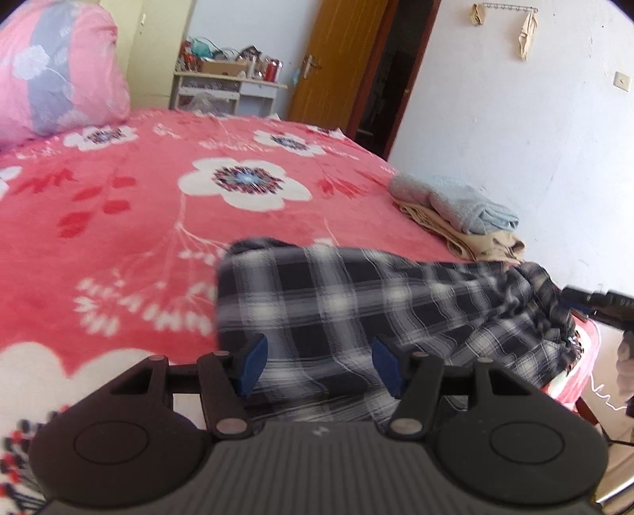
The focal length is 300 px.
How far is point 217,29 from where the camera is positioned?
64.62 inches

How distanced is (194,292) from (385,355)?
189 mm

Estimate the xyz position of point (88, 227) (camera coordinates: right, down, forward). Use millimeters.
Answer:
(-290, -57, 285)

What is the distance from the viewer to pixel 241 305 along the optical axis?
22.0cm

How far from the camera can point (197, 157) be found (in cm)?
55.7

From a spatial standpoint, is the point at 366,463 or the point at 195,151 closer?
the point at 366,463

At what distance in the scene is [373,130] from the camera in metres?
2.944

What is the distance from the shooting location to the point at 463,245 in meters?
0.473

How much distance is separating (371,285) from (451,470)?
0.234 metres

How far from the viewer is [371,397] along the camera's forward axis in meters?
0.189

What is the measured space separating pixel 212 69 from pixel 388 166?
1645mm

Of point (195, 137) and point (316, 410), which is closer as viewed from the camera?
point (316, 410)

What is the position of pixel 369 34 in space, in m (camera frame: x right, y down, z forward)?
(0.451, -2.168, 2.006)

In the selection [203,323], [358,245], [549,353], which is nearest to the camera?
[203,323]

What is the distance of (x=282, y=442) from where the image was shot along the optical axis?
0.182ft

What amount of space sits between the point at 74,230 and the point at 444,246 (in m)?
0.578

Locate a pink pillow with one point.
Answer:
(60,71)

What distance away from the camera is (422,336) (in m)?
0.255
